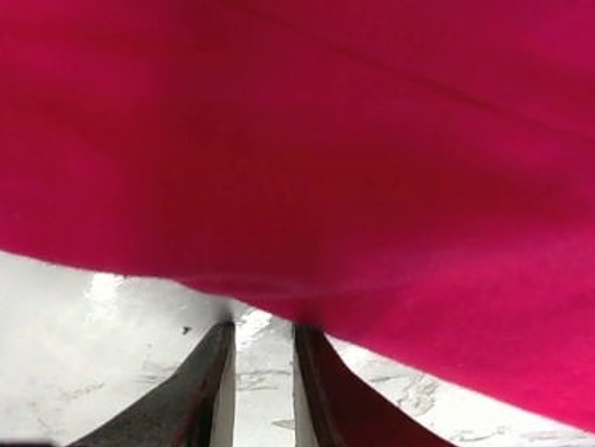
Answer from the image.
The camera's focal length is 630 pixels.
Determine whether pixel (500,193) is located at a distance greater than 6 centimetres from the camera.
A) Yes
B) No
A)
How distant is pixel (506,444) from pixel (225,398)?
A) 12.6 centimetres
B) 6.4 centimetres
A)
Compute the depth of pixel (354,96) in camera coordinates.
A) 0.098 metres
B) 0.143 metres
A)
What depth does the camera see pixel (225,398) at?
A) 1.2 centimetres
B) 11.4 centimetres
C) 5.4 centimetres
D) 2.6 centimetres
B)
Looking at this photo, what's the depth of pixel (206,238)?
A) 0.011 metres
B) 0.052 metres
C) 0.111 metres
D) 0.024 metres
C)
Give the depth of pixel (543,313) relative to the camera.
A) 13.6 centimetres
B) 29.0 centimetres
A)
